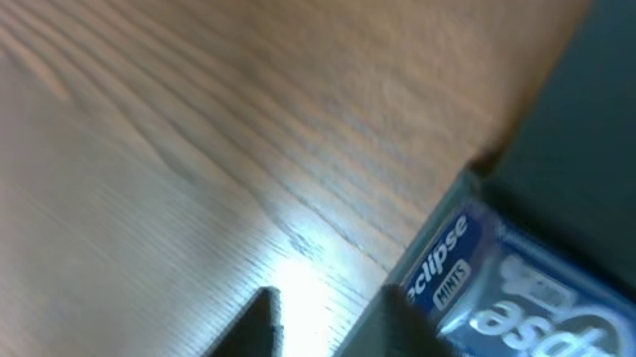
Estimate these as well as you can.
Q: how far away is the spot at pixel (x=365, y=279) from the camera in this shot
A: 8.5 inches.
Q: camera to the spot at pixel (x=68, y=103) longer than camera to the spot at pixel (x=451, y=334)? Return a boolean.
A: True
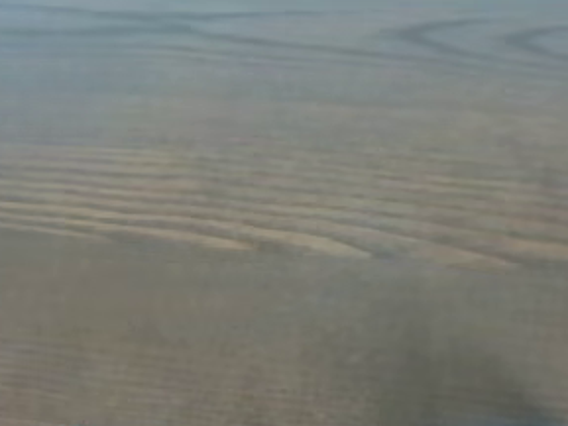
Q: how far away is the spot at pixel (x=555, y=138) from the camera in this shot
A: 15.1 inches.
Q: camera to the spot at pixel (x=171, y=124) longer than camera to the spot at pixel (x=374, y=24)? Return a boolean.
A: False
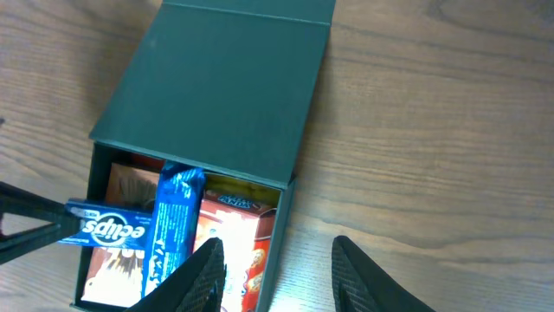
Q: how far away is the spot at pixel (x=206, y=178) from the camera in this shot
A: 10.9 inches.
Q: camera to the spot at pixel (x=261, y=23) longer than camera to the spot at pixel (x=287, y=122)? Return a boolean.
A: True
